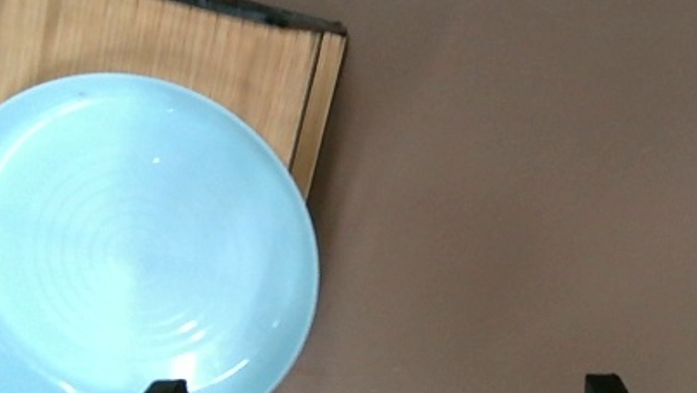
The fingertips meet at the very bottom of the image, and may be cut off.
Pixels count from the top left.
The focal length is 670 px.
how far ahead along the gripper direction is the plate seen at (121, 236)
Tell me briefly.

Something like 15.2 cm.

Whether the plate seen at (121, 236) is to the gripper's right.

No

